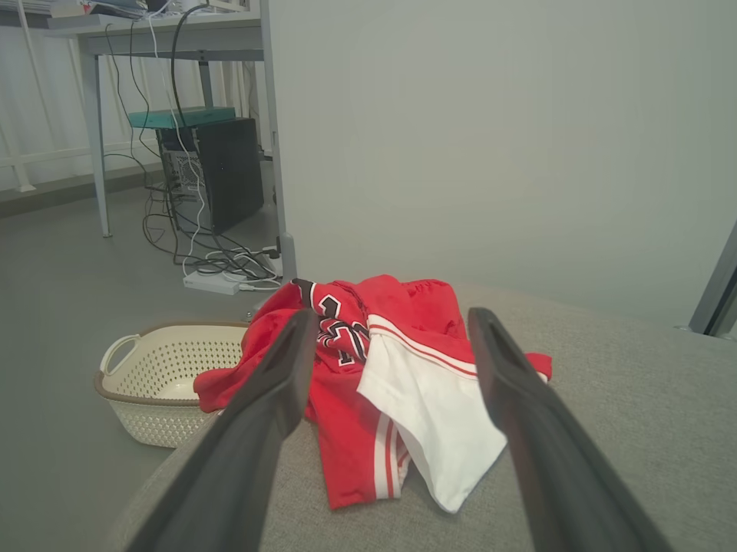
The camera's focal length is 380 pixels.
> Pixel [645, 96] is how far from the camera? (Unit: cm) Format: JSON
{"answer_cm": 58.4}
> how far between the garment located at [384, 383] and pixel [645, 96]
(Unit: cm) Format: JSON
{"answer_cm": 66.3}
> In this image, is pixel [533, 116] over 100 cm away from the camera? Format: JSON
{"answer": false}
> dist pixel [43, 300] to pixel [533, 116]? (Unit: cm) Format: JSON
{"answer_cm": 156.0}
